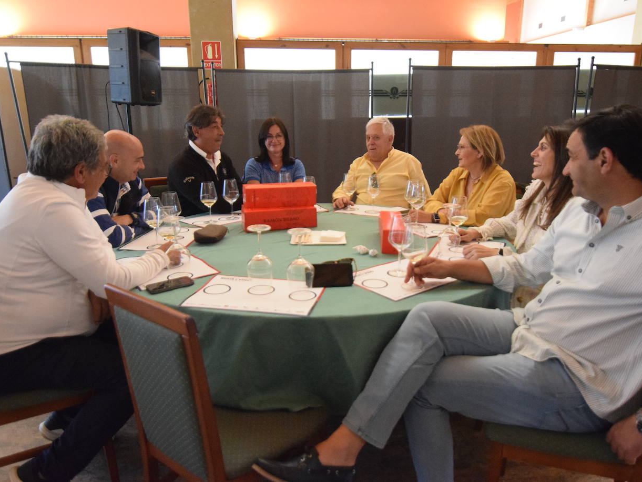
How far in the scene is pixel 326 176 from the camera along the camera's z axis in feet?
18.8

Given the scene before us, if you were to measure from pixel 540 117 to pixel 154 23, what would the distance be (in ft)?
20.2

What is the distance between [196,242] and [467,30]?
296 inches

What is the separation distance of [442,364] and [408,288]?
302mm

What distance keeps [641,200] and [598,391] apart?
1.94 feet

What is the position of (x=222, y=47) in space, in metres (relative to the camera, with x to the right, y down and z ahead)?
(-1.26, -2.48, 5.88)

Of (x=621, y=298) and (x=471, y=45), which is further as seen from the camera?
(x=471, y=45)

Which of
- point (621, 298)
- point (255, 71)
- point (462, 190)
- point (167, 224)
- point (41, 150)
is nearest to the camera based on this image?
point (621, 298)

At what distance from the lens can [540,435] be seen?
4.58ft

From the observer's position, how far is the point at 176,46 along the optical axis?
21.5 feet

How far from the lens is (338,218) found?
2904 millimetres

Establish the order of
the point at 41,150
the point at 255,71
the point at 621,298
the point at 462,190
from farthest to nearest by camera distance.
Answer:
the point at 255,71 → the point at 462,190 → the point at 41,150 → the point at 621,298

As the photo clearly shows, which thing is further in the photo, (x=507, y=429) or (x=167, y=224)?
(x=167, y=224)

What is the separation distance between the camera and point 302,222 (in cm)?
258

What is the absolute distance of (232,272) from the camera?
184 centimetres

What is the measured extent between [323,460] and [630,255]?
3.71 ft

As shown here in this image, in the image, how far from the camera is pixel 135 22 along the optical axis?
24.9 ft

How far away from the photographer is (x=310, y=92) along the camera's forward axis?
5.55m

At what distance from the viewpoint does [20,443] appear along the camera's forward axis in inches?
88.6

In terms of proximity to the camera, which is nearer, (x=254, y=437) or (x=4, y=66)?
(x=254, y=437)

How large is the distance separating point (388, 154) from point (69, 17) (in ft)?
21.1

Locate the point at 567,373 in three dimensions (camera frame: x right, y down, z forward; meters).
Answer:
(0.76, 0.41, 1.39)

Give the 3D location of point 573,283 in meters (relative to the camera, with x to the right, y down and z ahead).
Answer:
(0.85, 0.14, 1.52)
